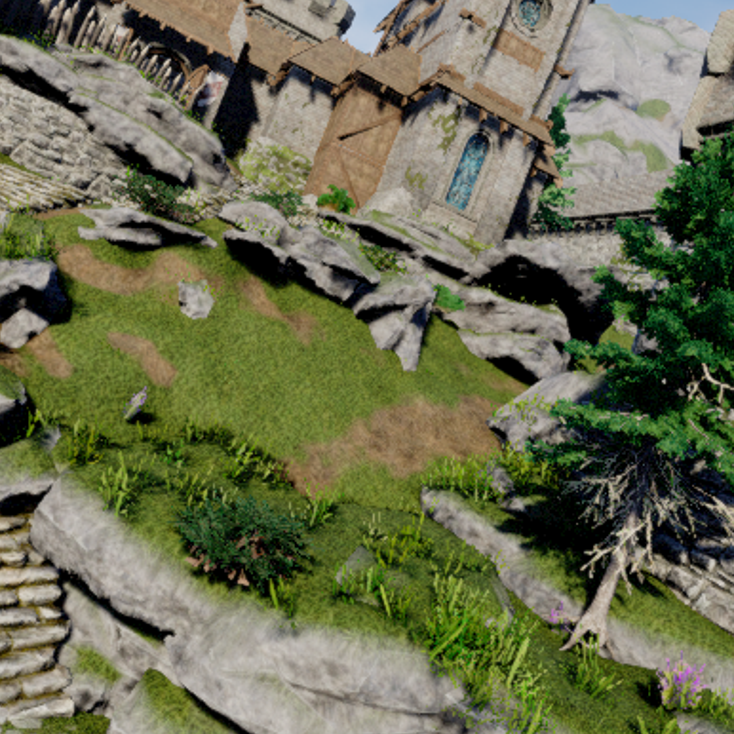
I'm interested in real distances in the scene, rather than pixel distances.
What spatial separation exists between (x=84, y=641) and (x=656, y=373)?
10325 millimetres

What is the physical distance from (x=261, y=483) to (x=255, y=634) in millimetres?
5004

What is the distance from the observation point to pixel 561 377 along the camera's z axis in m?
20.0

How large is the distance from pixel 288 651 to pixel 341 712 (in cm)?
97

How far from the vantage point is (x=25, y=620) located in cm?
933

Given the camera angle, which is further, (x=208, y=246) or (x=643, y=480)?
(x=208, y=246)

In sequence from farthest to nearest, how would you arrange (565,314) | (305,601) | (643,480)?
(565,314), (643,480), (305,601)

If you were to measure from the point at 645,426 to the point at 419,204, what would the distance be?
20.0 meters

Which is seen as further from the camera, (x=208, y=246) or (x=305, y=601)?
(x=208, y=246)

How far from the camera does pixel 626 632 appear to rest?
1170 centimetres

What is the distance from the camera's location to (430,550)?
1231 cm

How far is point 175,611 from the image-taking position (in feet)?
29.7

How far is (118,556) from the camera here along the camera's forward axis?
367 inches

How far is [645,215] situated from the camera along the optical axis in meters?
36.9

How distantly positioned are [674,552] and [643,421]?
4612 millimetres

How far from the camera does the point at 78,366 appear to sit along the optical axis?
518 inches

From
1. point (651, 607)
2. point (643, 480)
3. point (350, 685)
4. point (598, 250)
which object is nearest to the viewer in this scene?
point (350, 685)

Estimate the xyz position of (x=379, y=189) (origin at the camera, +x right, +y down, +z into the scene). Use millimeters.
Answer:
(543, -9243, 30706)

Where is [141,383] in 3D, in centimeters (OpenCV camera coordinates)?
(-533, 33, 1398)

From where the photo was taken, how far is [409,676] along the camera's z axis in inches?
327

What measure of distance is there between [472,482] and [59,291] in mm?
11182

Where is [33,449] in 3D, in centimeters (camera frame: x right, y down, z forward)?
(-613, 148, 1083)
